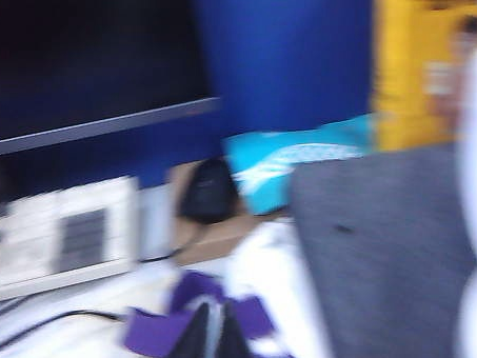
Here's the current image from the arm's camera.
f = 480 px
Q: To center the purple strap at (170, 320) on the gripper's axis, what sideways and vertical motion is required, in inches? Answer in a sentence.
A: The offset is 2.6 inches left and 9.9 inches down.
Q: What depth does the camera see the purple strap at (170, 320) at, in inches? Tell me briefly.
A: Looks like 15.1 inches.
